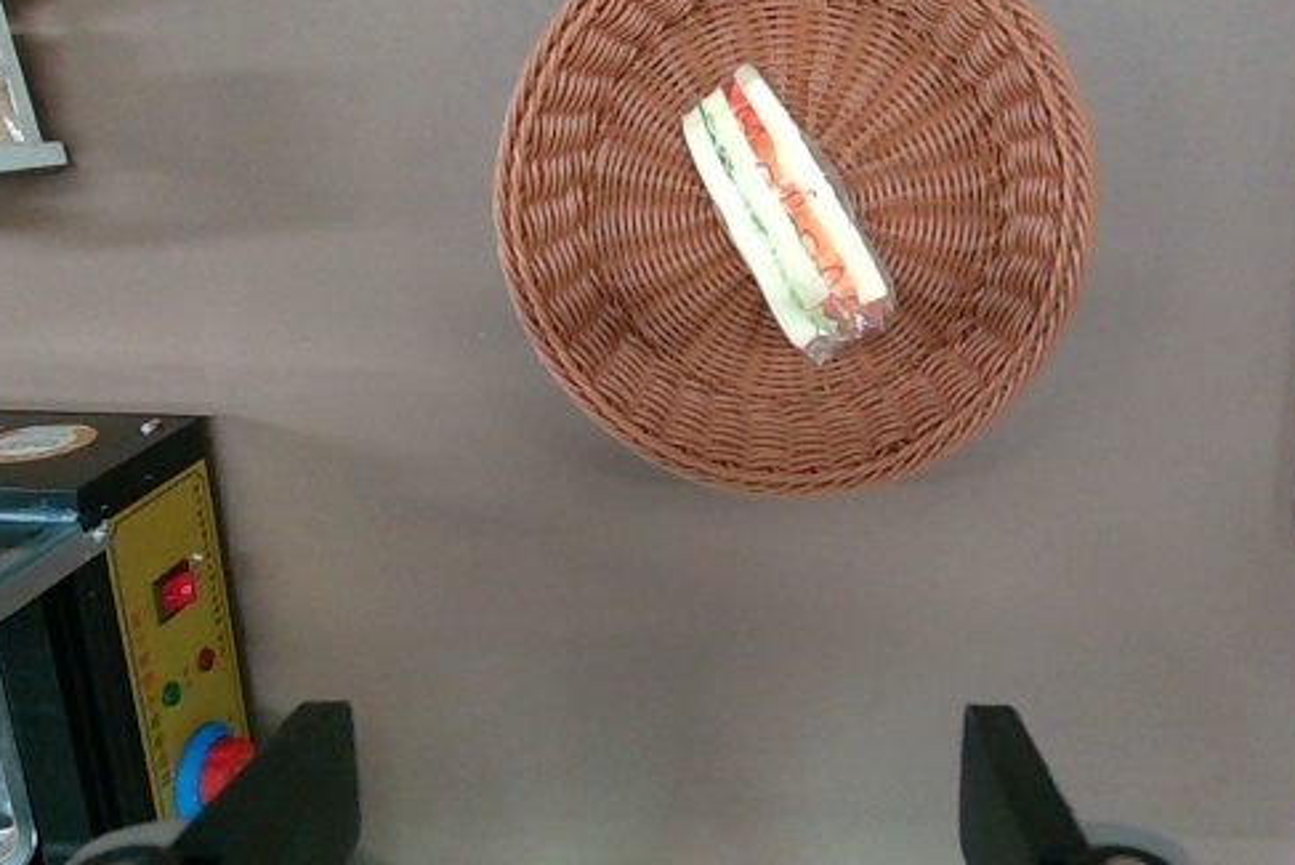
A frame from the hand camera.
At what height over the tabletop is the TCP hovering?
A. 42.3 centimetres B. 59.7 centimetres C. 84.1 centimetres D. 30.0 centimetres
A
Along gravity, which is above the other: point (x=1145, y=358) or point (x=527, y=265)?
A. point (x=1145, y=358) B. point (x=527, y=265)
B
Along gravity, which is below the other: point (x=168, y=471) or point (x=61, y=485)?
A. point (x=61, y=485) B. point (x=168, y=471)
B
